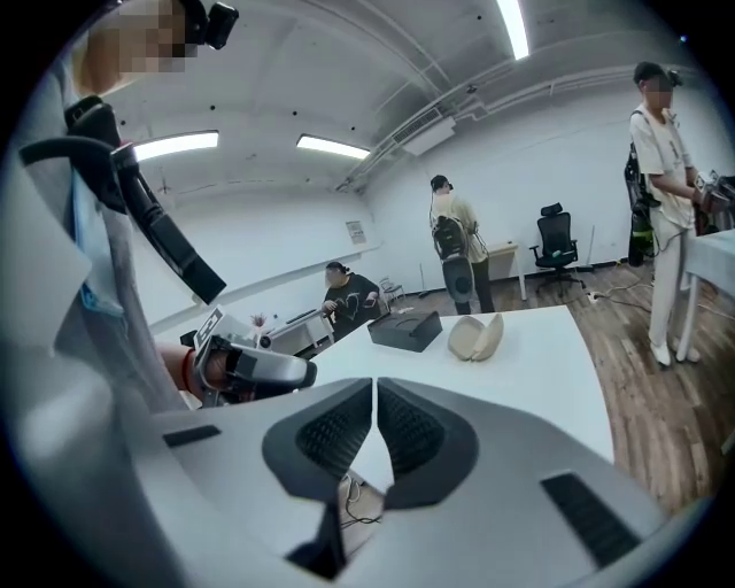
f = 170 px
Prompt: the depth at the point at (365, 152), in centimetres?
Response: 229.2 centimetres

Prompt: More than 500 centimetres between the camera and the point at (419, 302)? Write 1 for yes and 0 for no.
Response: 0

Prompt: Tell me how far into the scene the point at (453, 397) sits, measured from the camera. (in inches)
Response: 2.9 inches

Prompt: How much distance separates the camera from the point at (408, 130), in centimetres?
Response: 215.2 centimetres

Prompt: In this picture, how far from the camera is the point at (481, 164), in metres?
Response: 2.304 metres

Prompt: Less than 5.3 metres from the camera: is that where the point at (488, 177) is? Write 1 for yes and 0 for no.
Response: 1

